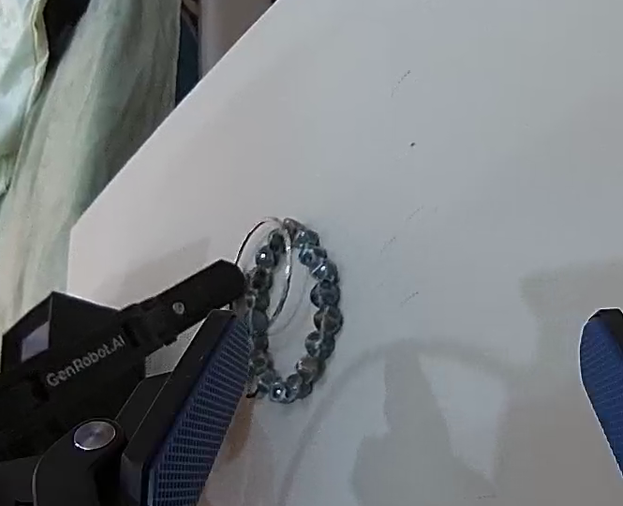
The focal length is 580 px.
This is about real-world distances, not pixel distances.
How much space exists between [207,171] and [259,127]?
0.046 metres

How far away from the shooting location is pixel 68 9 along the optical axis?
0.769 metres

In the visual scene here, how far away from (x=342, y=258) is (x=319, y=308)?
0.021 metres

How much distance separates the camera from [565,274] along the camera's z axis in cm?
14.9

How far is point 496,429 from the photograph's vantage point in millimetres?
154

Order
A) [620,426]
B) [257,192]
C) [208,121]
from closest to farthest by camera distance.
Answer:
1. [620,426]
2. [257,192]
3. [208,121]

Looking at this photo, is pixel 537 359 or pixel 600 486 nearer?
pixel 600 486

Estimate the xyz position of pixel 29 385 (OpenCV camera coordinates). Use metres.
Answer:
(-0.085, 0.042, 0.156)

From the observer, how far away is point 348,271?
0.710 ft

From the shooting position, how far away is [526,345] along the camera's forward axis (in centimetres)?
15.4

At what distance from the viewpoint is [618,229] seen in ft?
0.455

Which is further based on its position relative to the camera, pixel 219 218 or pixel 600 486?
pixel 219 218

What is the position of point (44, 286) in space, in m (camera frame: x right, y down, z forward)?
(-0.252, 0.038, 0.503)

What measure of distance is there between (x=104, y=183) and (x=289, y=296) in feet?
1.216

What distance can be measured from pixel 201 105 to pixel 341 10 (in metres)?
0.121

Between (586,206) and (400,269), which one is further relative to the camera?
(400,269)

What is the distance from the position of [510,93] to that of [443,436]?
0.113m

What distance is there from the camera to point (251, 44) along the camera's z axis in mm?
322

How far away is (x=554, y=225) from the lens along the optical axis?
0.508 ft

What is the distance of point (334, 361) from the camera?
21.0 cm

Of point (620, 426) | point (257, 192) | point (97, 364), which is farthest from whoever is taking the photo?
point (257, 192)

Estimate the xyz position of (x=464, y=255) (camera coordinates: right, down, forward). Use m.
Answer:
(0.048, 0.001, 0.178)
